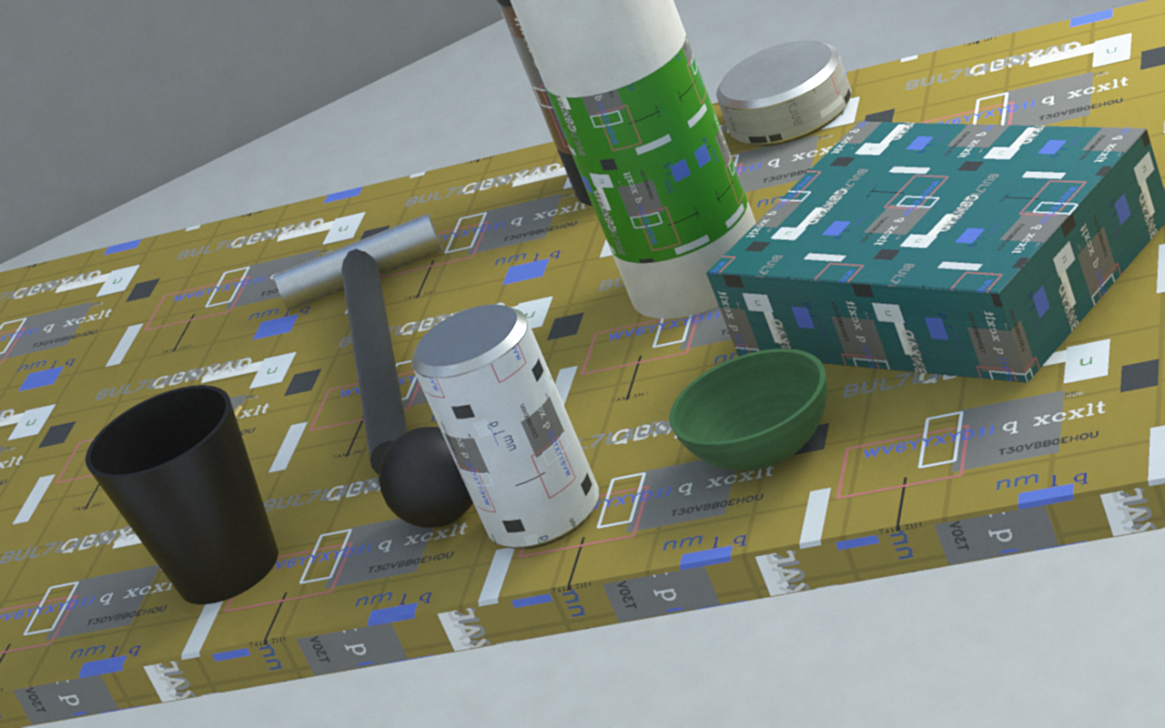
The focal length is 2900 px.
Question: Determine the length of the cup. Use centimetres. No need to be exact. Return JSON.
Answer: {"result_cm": 12}

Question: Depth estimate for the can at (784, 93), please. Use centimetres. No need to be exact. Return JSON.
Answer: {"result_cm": 187}

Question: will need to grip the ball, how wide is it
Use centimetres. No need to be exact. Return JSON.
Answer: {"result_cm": 5}

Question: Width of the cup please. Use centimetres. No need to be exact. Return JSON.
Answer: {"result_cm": 8}

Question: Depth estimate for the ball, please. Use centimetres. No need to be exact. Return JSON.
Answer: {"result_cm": 159}

